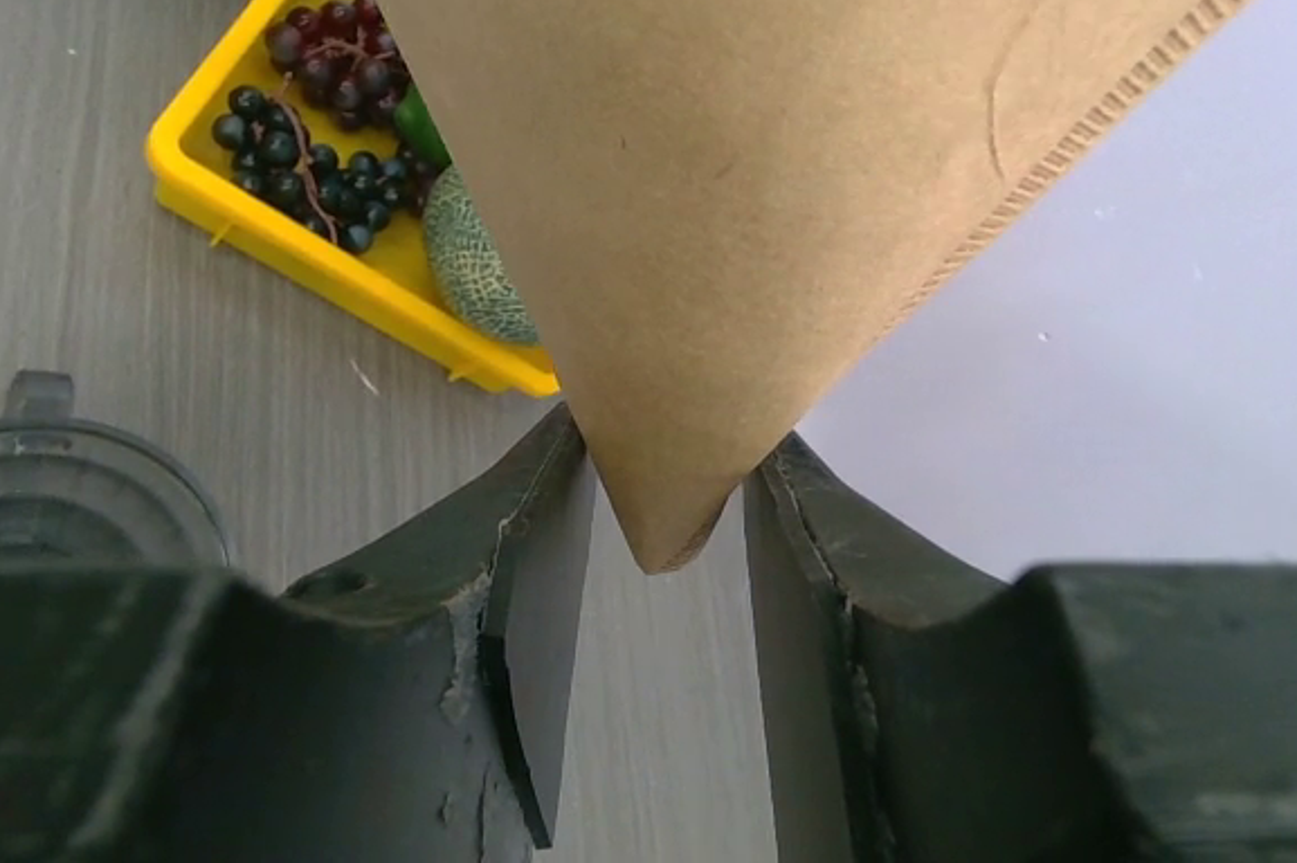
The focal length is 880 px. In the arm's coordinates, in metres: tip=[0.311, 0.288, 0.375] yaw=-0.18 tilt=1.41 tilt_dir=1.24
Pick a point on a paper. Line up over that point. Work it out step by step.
Paper: at (756, 48)
Going straight down, the gripper lands at: (110, 633)
Error right in the image ≈ -0.048 m (measured in the arm's xy plane; from this camera angle, the point appears right of the landing spot)
Error up in the image ≈ 0.008 m
Image right, in the arm's axes = (cos(yaw), sin(yaw)) = (cos(-0.18), sin(-0.18)) = (0.984, -0.179)
Image up, in the arm's axes = (-sin(yaw), cos(yaw)) = (0.179, 0.984)
Move = error right × image right + error up × image up = -0.048 × (0.984, -0.179) + 0.008 × (0.179, 0.984) = (-0.046, 0.016) m
Goal = tip + move = (0.311, 0.288) + (-0.046, 0.016) = (0.265, 0.304) m
Distance to move = √((-0.046)² + 0.016²) = 0.049 m
Lined up before moving (within 0.02 m)? 0.049 ≥ 0.02, so no
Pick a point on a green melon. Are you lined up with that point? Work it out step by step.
Green melon: at (477, 291)
Going straight down, the gripper lands at: (110, 633)
Error right in the image ≈ 0.096 m
Error up in the image ≈ 0.166 m
Image right, in the arm's axes = (cos(yaw), sin(yaw)) = (cos(-0.18), sin(-0.18)) = (0.984, -0.179)
Image up, in the arm's axes = (-sin(yaw), cos(yaw)) = (0.179, 0.984)
Move = error right × image right + error up × image up = 0.096 × (0.984, -0.179) + 0.166 × (0.179, 0.984) = (0.124, 0.146) m
Goal = tip + move = (0.311, 0.288) + (0.124, 0.146) = (0.435, 0.434) m
Distance to move = √(0.124² + 0.146²) = 0.192 m
Lined up (within 0.02 m)? 0.192 ≥ 0.02, so no
